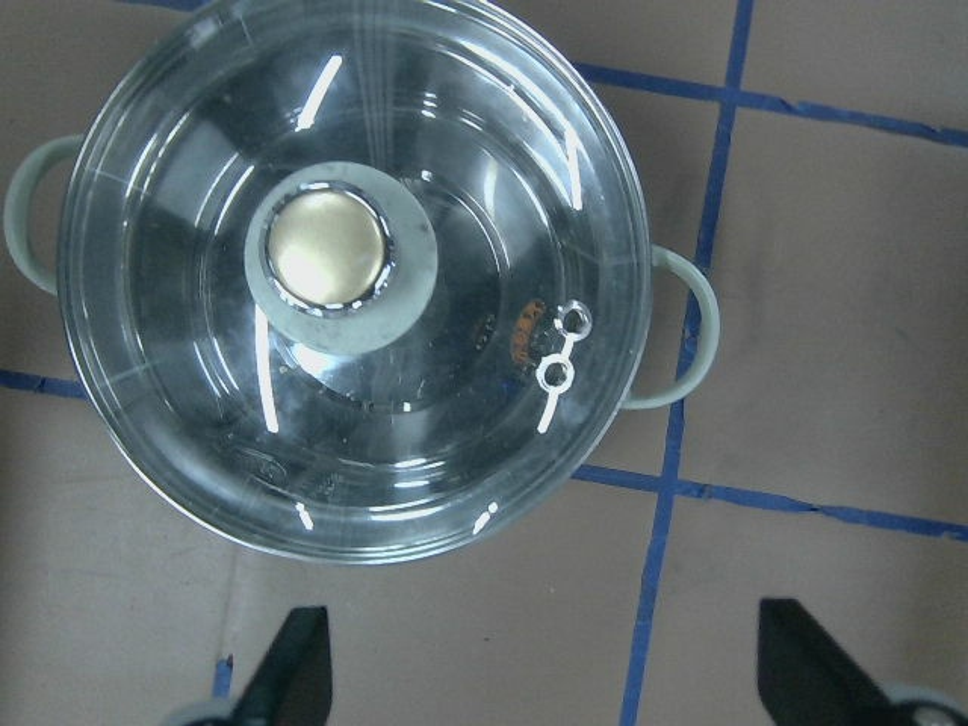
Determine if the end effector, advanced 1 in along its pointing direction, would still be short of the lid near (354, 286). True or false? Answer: true
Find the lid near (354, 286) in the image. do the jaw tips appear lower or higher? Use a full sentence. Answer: The jaw tips are lower in the image.
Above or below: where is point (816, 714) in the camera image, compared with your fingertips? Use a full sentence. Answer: Point (816, 714) appears below the fingertips in the camera image.
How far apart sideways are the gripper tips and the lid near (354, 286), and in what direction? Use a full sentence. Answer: The lateral move that lines the hand up with the lid near (354, 286) is 2.2 in to the left.
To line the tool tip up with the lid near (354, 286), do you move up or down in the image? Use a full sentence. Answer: Judging by the wrist camera, the tool tip reaches alignment with the lid near (354, 286) by moving up.
